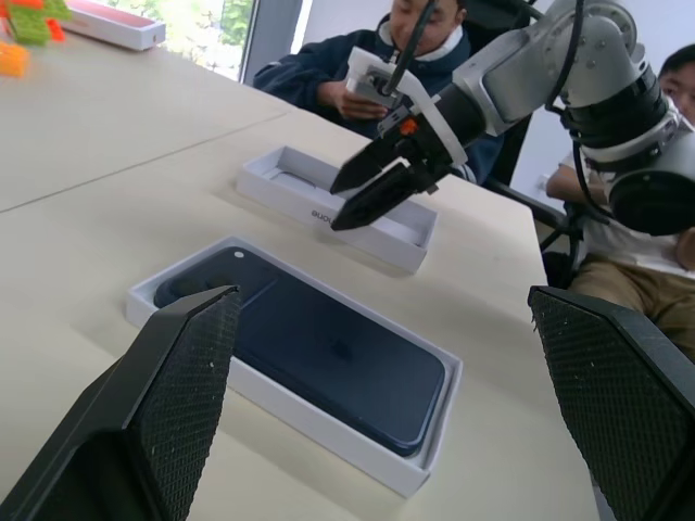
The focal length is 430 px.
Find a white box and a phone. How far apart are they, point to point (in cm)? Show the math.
White box: pixel (404, 474), depth ≈ 19.2 cm
Phone: pixel (377, 382), depth ≈ 22.9 cm
Difference across the image ≈ 3.3 cm
Depth difference = 22.9 - 19.2 = 3.7 cm
Distance = √(difference across the image² + depth difference²) = √(3.3² + 3.7²) = 5.0 cm
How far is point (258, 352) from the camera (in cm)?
21.9
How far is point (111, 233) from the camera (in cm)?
28.4
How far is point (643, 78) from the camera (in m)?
0.294
